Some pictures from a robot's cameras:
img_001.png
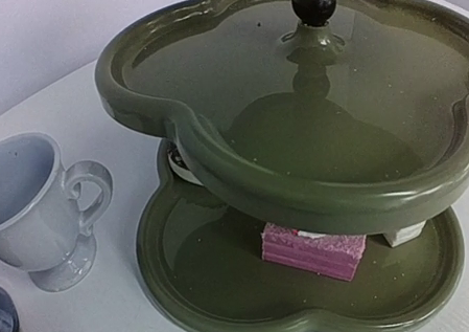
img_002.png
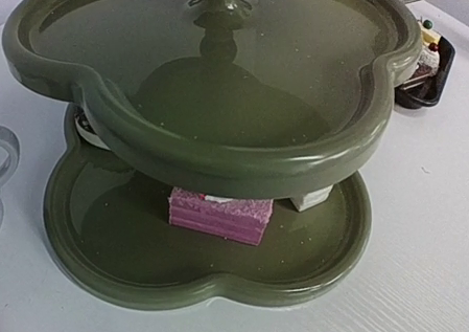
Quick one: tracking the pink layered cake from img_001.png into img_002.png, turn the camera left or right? left
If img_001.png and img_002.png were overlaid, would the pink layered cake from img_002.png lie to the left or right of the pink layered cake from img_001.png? left
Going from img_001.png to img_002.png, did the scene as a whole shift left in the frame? yes
